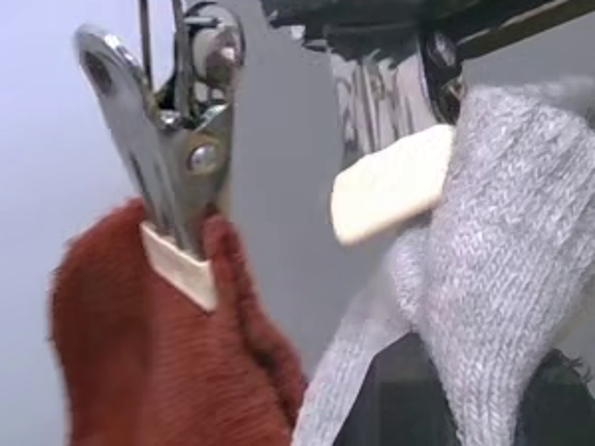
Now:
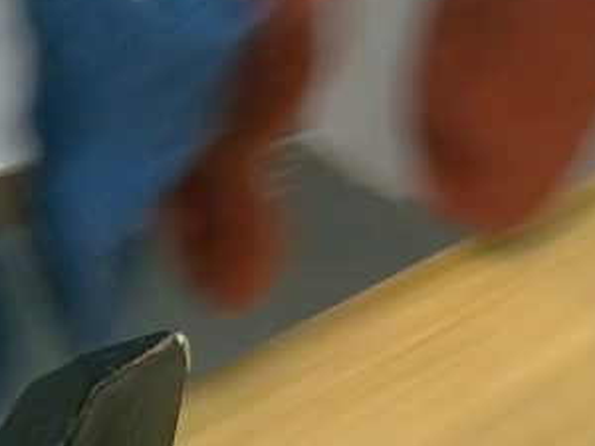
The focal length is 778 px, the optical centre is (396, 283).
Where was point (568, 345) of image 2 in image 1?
out of view
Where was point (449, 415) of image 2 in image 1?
out of view
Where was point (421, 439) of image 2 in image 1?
out of view
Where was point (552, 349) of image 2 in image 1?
out of view
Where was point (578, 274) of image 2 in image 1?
out of view
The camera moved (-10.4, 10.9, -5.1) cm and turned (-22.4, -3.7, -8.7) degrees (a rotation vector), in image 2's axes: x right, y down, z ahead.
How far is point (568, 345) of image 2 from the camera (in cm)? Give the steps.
In image 1: out of view, so can't triangulate
Depth by eye ≈ 25.4 cm
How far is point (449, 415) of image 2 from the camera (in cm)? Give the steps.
In image 1: out of view, so can't triangulate
Depth by eye ≈ 23.3 cm
